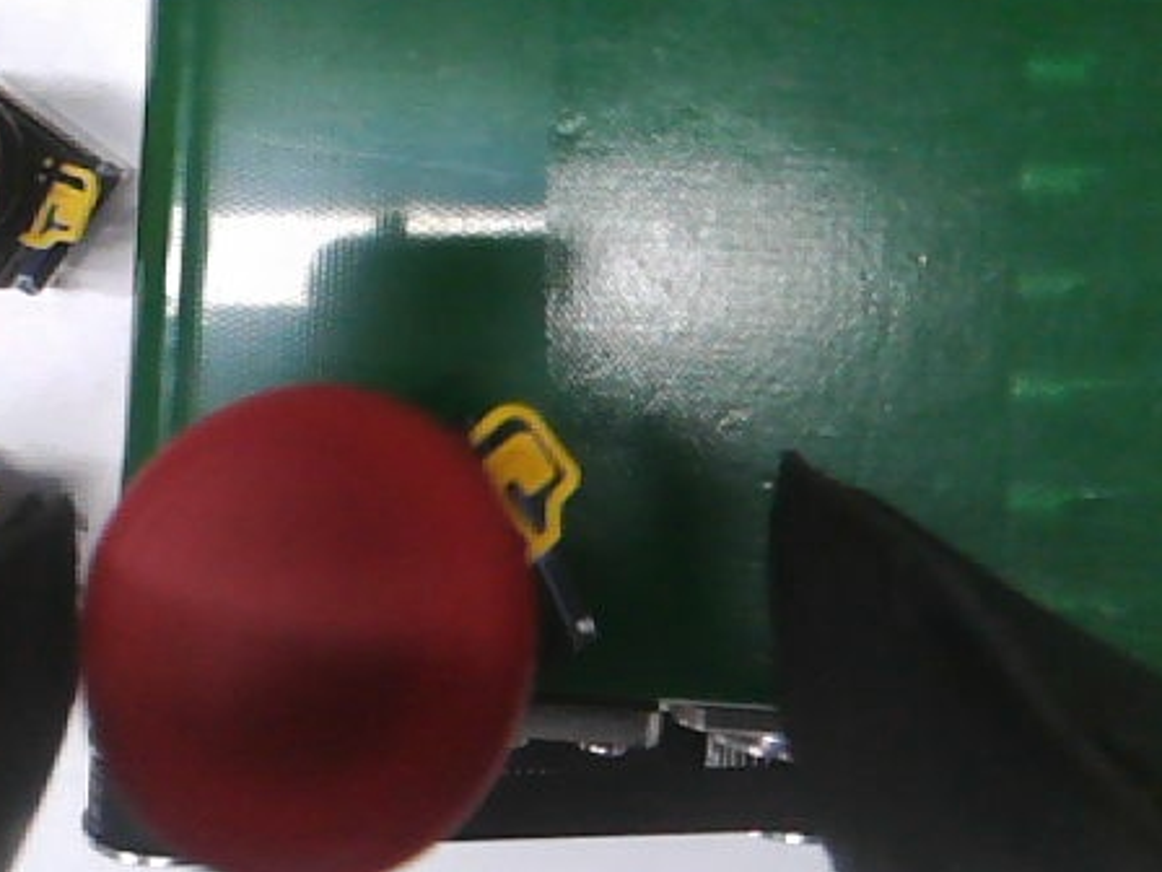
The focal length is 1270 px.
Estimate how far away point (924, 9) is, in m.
0.175
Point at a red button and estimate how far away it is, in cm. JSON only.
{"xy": [312, 595], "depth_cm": 11.2}
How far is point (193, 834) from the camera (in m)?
0.114
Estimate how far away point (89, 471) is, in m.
0.252
